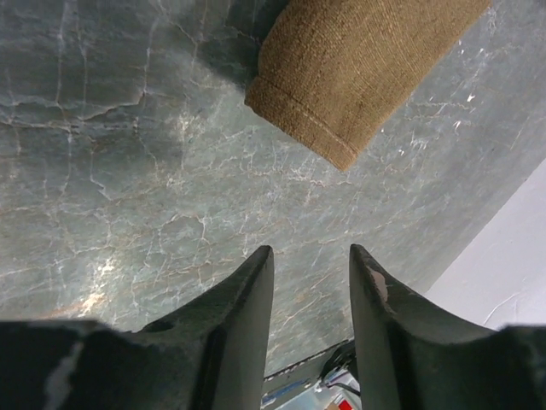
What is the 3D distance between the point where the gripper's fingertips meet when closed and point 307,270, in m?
0.146

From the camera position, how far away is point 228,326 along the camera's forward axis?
7.3 cm

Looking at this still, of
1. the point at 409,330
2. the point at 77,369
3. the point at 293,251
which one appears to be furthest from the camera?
the point at 293,251

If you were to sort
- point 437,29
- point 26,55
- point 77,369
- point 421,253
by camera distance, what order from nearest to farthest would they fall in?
1. point 77,369
2. point 26,55
3. point 437,29
4. point 421,253

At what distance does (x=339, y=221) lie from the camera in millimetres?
269

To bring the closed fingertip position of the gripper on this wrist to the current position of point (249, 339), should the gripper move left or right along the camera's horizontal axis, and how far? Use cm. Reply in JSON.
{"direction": "left", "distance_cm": 2.1}

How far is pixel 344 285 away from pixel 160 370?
34.9 cm

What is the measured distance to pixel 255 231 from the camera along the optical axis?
208 millimetres

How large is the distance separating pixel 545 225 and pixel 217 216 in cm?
82.6

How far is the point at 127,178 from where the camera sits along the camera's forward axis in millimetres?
135

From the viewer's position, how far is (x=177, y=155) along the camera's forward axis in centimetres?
14.1

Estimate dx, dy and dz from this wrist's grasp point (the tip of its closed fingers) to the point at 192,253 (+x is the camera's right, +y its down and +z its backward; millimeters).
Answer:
(-54, 4, -37)

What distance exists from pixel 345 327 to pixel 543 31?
0.414 metres

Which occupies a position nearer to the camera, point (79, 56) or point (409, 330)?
point (409, 330)

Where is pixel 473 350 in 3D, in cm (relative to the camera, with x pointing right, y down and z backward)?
(2.2, 1.6, -3.8)

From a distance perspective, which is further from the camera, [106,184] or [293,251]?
[293,251]

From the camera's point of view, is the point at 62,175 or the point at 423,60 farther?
the point at 423,60

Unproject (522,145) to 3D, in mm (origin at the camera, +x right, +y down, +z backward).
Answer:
(360, -86, -493)

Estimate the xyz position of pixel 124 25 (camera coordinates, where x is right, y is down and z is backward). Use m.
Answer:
(-0.039, -0.048, -0.102)

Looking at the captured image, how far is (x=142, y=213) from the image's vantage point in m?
0.149

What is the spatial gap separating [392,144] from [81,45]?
190 mm

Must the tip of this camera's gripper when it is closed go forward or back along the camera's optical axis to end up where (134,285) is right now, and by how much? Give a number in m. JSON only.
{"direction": "forward", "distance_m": 0.026}

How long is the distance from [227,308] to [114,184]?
72 mm

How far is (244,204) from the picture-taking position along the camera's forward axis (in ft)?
0.606

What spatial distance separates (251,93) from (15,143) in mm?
66

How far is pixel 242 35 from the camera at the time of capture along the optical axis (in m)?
0.124

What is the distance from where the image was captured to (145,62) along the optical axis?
112 mm
